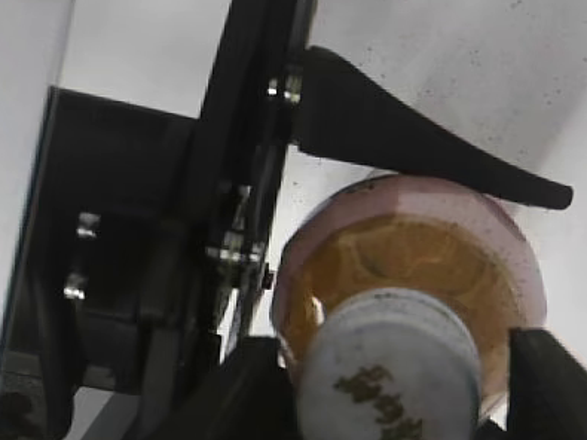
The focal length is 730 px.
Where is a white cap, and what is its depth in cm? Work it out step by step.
Location: (390, 375)
Edges: (297, 391), (479, 391)
Apparent size = 479 - 297 = 182 px
True size ≈ 2.6 cm
Depth = focal length × true size / apparent size = 730 × 2.6 / 182 = 10.4 cm
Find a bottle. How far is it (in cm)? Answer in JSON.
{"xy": [357, 275], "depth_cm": 13.9}
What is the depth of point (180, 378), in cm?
15.2
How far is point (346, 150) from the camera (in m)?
0.162
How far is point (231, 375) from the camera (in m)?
0.100
